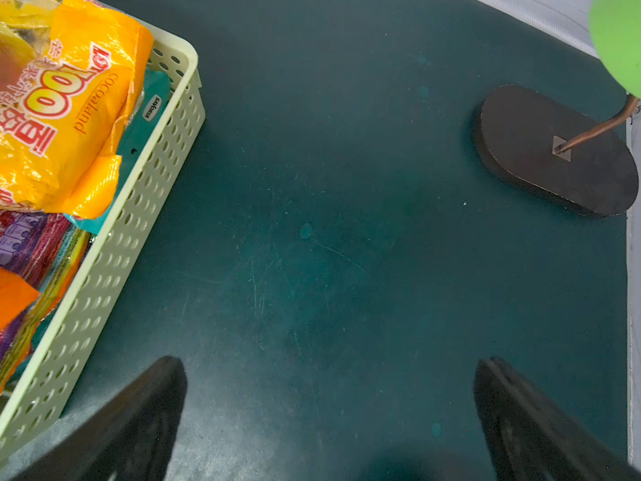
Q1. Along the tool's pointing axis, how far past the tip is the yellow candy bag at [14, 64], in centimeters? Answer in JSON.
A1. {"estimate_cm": 14}

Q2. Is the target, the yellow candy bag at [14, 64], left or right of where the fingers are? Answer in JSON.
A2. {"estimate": "left"}

